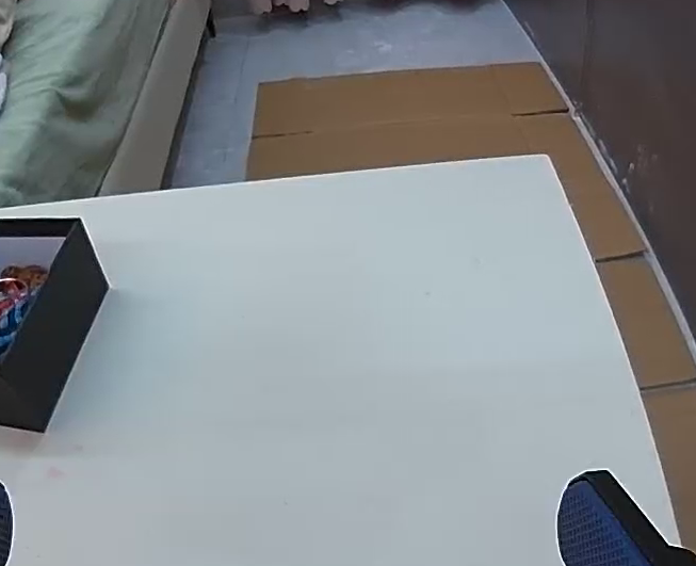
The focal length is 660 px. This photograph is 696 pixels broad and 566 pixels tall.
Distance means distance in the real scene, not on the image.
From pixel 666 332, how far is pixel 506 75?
791 millimetres

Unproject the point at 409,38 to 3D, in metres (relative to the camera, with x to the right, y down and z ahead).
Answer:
(0.169, -0.629, 1.613)

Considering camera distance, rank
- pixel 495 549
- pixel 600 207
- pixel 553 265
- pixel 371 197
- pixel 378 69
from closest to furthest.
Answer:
pixel 495 549 → pixel 553 265 → pixel 371 197 → pixel 600 207 → pixel 378 69

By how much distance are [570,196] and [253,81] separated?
2.670 feet

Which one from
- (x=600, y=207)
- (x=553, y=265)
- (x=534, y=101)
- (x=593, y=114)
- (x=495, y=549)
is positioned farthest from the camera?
(x=534, y=101)

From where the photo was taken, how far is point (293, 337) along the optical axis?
0.366 meters

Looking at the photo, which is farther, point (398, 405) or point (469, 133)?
point (469, 133)

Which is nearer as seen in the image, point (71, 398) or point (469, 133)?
point (71, 398)

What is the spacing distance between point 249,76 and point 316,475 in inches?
55.02

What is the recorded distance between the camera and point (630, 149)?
105.5cm

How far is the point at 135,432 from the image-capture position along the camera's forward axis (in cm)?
32.8

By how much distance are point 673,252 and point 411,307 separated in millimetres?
732

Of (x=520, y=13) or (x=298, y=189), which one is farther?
(x=520, y=13)

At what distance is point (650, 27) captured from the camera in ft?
2.946

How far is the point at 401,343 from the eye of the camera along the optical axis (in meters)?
0.356

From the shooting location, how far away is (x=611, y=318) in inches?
13.71

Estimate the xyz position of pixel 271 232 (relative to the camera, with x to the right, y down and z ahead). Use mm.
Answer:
(-51, -33, 433)

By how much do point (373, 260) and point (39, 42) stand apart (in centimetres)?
64.2

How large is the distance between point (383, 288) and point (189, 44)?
1.158 metres

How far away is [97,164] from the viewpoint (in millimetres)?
780

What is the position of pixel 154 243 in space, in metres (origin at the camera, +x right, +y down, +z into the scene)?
(-0.132, -0.027, 0.435)

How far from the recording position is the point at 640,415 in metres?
0.303

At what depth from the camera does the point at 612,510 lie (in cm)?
9.2
